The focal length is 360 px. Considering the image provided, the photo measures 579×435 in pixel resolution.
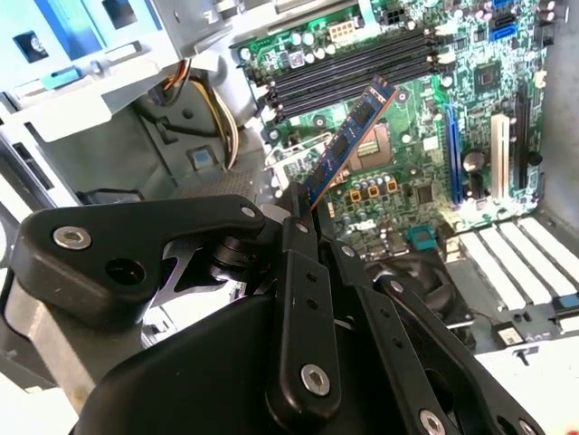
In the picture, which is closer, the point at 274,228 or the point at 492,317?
the point at 274,228

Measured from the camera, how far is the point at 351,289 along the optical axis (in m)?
0.098

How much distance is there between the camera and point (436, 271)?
0.313 m

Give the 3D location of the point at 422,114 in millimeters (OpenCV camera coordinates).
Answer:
(121, -92, 322)

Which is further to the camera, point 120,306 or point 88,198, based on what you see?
point 88,198

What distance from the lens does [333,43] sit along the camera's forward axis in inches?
11.29

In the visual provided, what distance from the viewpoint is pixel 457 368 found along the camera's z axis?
9.0cm

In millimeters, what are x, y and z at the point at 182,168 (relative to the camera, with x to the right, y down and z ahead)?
(-107, -49, 359)

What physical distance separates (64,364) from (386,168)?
32.6cm

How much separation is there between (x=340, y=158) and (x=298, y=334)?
0.086 m

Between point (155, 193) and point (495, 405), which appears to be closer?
point (495, 405)

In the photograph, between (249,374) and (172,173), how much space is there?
325mm

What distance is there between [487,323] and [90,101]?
31.1cm

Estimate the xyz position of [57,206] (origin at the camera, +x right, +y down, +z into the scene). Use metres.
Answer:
(-0.128, -0.006, 0.196)

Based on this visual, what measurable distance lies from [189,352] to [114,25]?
144mm

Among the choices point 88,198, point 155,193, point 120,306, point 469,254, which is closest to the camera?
point 120,306

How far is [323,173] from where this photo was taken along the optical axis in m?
0.147

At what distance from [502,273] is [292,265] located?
31.2 centimetres

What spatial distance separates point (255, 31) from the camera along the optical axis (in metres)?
0.292

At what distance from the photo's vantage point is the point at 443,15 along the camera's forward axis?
280mm

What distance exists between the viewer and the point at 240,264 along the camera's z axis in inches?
4.27

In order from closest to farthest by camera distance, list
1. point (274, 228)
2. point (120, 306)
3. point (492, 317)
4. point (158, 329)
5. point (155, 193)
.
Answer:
1. point (120, 306)
2. point (274, 228)
3. point (158, 329)
4. point (492, 317)
5. point (155, 193)

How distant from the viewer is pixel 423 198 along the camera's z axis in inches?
14.45
